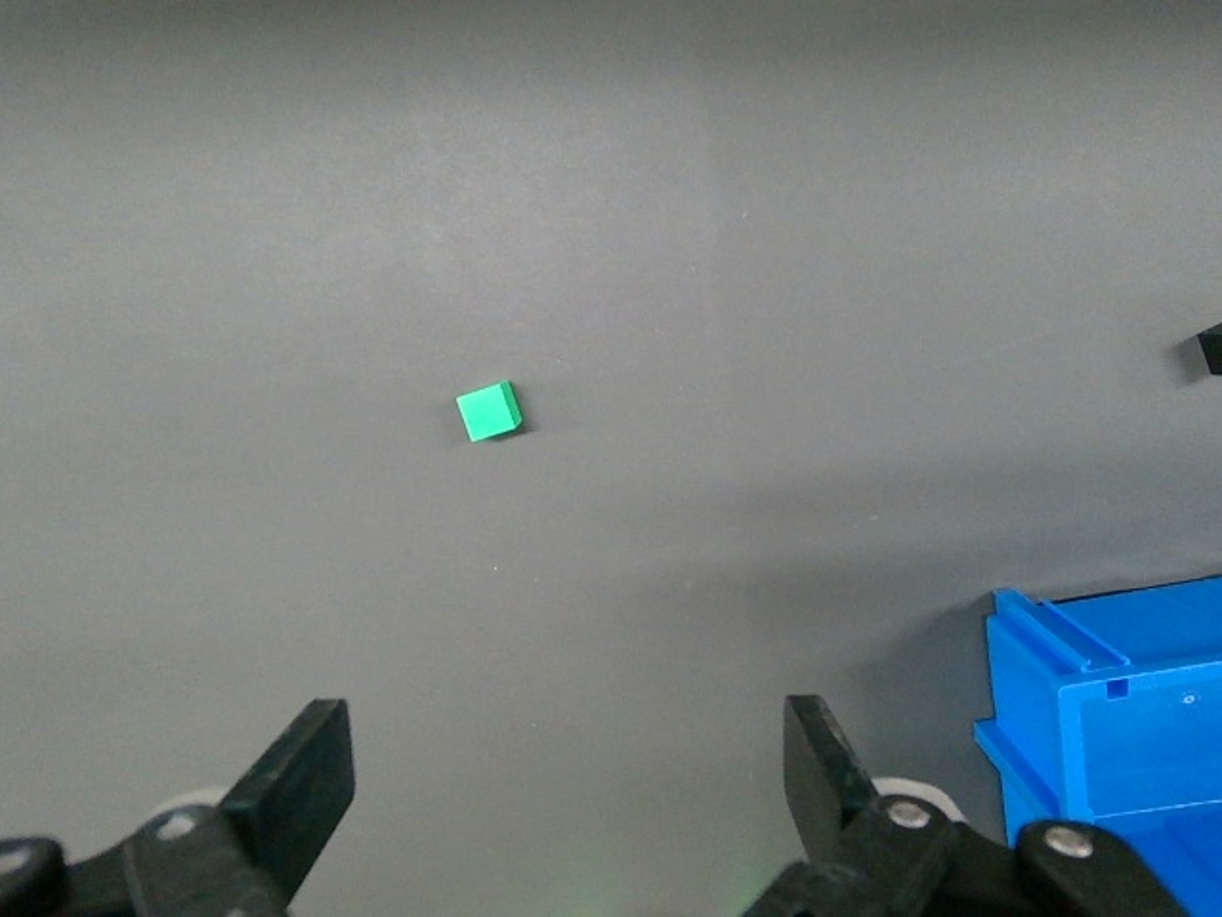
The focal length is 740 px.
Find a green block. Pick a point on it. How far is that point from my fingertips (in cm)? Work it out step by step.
Where the fingertips would meet: at (570, 746), depth ≈ 16.4 cm
Green block: at (489, 411), depth ≈ 56.8 cm
Forward = object depth − fingertip depth = 56.8 − 16.4 = 40.4 cm
Right of the fingertips ≈ -8.7 cm
Down from the fingertips ≈ -10.4 cm
Distance = √(forward² + right² + down²) = √(40.4² + (-8.7)² + (-10.4)²) = 42.6 cm
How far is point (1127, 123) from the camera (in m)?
0.530
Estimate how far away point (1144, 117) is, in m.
0.528
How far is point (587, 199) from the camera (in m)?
0.554
